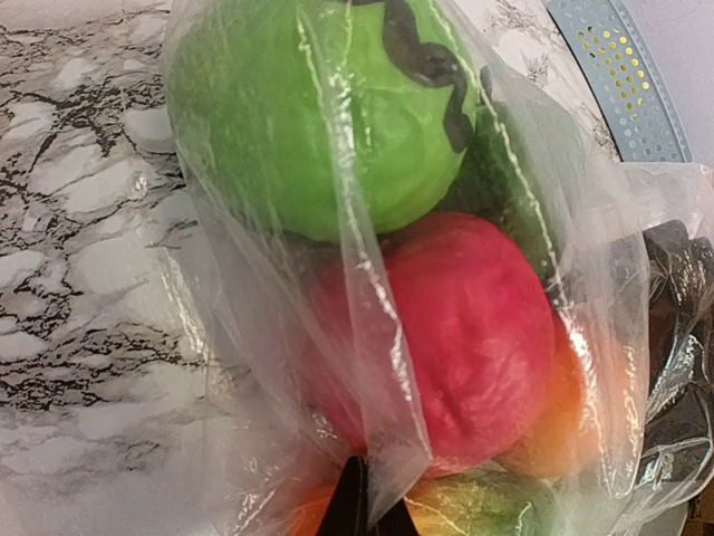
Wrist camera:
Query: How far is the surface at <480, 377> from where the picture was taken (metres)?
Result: Approx. 0.090m.
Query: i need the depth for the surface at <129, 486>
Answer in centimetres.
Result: Approx. 8.9cm.
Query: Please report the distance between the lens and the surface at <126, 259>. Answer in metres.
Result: Approx. 0.101m.
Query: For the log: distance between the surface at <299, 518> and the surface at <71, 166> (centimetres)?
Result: Approx. 14.3cm.
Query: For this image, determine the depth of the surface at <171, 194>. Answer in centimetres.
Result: Approx. 11.2cm.
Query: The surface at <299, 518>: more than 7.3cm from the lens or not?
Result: Yes.
